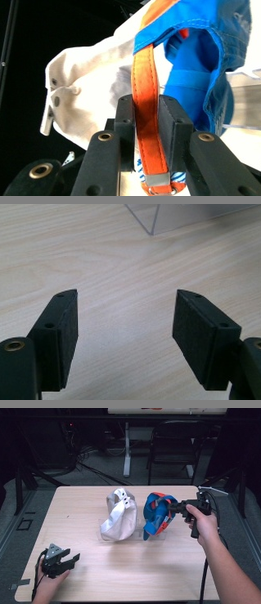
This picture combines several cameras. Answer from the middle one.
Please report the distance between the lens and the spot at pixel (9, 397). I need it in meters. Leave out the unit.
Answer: 0.050
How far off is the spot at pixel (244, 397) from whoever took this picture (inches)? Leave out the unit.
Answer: 2.8
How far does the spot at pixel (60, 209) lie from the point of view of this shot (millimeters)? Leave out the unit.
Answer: 222
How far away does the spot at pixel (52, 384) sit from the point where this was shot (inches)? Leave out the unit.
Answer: 3.1
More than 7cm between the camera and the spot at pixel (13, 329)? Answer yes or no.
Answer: Yes.
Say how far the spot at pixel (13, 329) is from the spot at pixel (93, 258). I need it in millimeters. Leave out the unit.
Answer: 86
